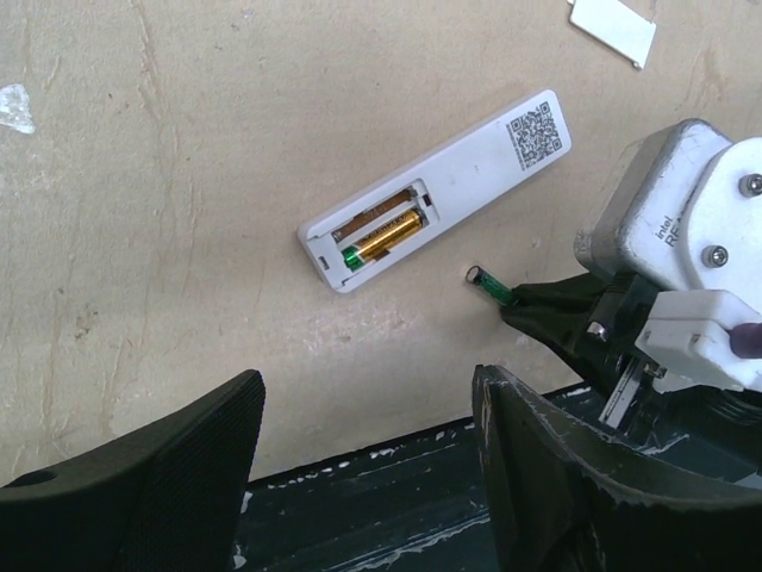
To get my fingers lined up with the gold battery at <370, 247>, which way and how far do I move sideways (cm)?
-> Left 0.6 centimetres
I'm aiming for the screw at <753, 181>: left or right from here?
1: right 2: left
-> 1
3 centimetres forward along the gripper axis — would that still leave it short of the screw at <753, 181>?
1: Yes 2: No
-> 2
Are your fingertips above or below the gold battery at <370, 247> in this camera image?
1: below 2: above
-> 1
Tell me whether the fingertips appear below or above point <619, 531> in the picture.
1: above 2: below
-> 1
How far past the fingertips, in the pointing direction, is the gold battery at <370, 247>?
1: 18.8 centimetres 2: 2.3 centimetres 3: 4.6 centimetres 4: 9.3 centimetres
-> 4
